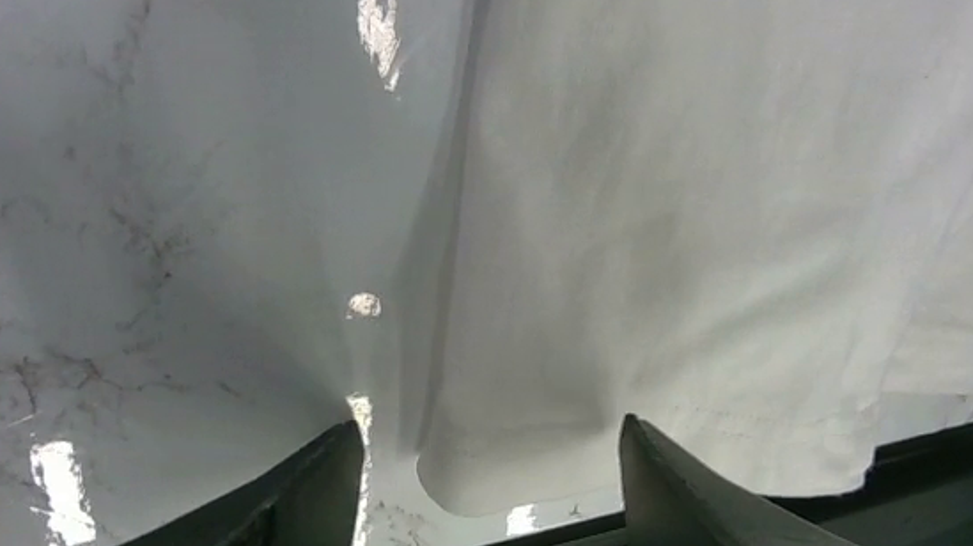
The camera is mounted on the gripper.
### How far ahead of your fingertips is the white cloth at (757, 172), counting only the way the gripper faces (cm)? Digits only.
5.3

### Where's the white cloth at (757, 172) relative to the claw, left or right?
right

